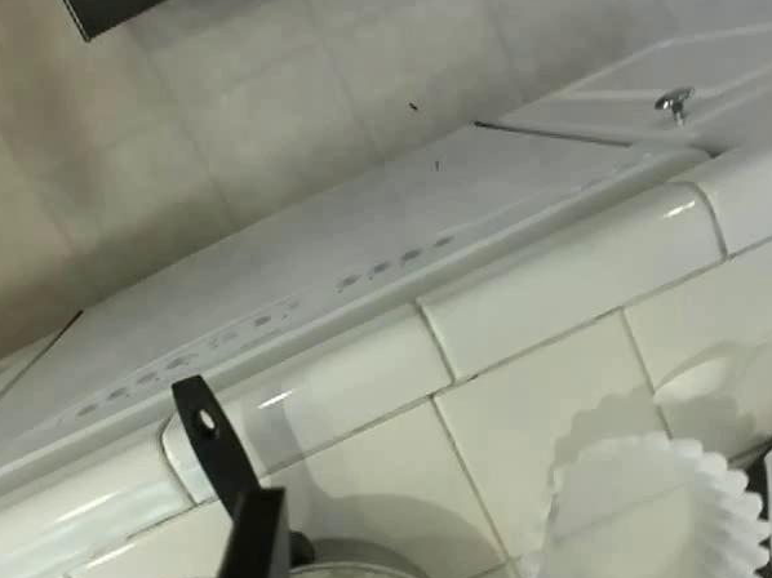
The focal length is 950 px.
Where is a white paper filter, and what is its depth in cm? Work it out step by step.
Location: (642, 568)
Edges: (542, 537), (760, 567)
Size in pixels = sqrt((760 - 542)**2 + (567 - 537)**2) = 220 px
Real size ~ 11.4 cm
Depth = focal length * real size / size in pixels = 950 * 11.4 / 220 = 49.2 cm
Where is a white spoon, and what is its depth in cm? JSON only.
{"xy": [717, 368], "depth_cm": 51.3}
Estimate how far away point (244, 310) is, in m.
0.716
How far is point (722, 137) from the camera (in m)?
0.594
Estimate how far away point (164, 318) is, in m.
0.871
